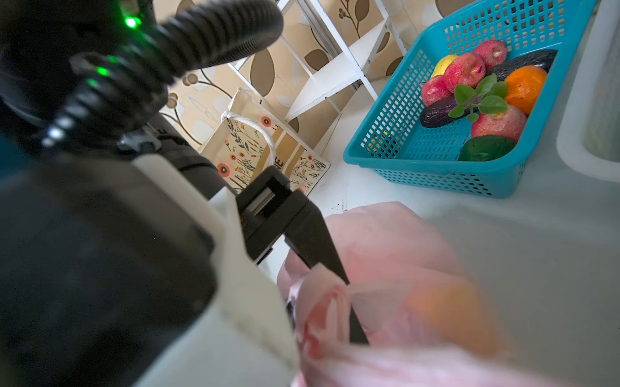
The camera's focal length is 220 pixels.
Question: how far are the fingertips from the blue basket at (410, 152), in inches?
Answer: Roughly 16.0in.

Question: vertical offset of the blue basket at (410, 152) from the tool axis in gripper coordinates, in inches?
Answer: 1.9in down.

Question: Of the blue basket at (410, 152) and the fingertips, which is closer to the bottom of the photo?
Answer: The fingertips.

